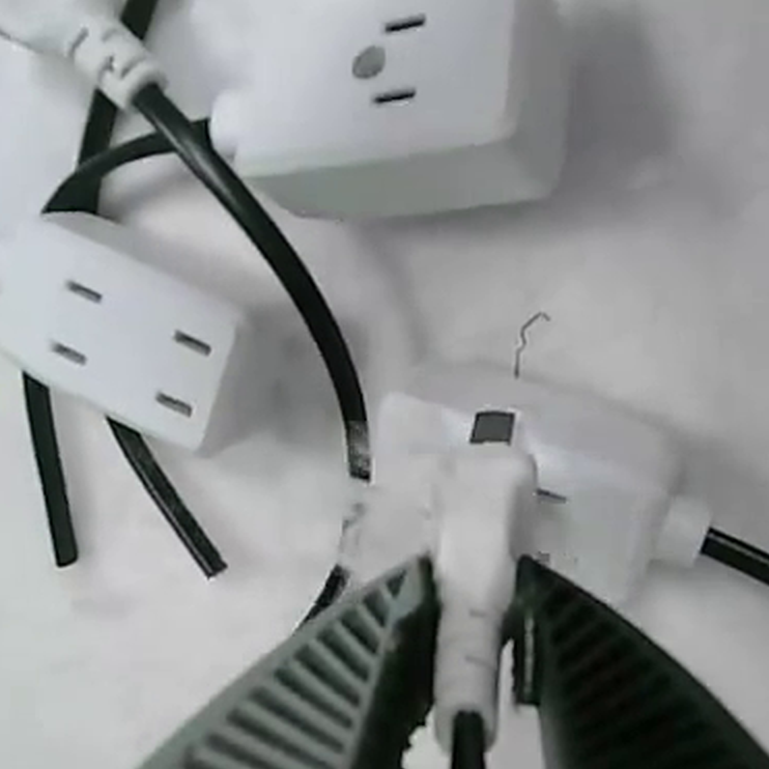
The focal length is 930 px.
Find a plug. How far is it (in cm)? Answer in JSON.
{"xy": [100, 326], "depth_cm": 17.0}
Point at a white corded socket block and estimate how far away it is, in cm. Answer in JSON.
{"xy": [405, 100], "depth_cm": 13.7}
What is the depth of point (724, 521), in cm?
16.6
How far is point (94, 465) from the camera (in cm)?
21.0
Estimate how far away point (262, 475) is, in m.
0.196
